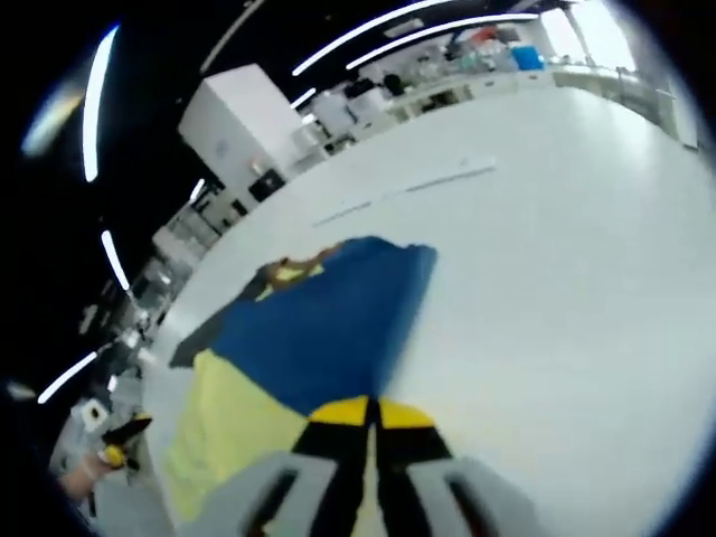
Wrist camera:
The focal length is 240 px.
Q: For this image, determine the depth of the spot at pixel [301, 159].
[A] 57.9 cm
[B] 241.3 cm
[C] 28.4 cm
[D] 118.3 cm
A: B
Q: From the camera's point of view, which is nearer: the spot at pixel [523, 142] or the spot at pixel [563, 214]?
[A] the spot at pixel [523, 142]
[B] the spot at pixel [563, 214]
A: B
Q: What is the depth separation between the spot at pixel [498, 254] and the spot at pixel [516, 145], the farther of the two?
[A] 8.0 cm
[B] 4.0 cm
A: A
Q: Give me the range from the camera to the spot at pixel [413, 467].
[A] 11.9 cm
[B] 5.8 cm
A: B
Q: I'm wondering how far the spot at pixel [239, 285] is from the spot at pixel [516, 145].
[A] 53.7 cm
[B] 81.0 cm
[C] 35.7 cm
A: A
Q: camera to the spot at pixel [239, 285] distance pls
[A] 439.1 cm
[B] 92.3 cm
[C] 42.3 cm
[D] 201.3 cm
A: C
